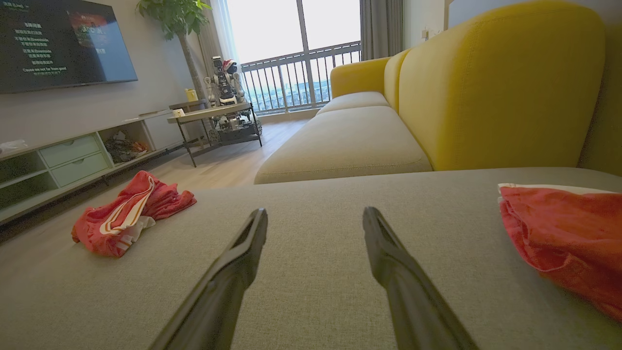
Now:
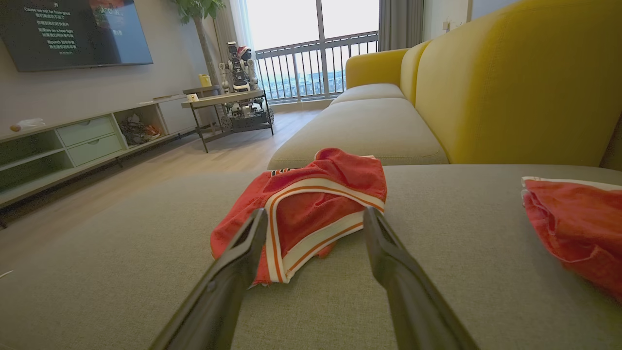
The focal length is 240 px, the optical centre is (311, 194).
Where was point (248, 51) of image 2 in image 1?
[233, 65]
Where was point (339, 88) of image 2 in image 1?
[325, 97]
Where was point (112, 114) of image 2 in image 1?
[96, 133]
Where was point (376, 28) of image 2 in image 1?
[358, 38]
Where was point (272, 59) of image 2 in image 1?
[258, 71]
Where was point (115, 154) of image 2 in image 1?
[101, 172]
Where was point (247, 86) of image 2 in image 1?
[233, 99]
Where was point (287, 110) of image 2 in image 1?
[275, 121]
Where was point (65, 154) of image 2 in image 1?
[49, 175]
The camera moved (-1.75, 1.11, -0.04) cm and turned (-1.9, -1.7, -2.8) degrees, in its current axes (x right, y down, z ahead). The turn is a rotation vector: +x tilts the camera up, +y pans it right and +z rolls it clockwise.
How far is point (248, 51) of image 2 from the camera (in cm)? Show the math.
Same point in image 1: (233, 65)
Lens distortion: small
Corrected for the turn = (233, 65) rotated by (1.9, 1.7, 2.8) degrees = (246, 52)
Shift in x = 246 − 248 = -2 px, too small to triangulate
Depth by eye ≈ 328.0 cm
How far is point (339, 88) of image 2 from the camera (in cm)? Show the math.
Same point in image 1: (325, 97)
Lens distortion: small
Corrected for the turn = (325, 97) rotated by (1.9, 1.7, 2.8) degrees = (337, 88)
Shift in x = 337 − 339 = -2 px, too small to triangulate
Depth by eye ≈ 396.5 cm
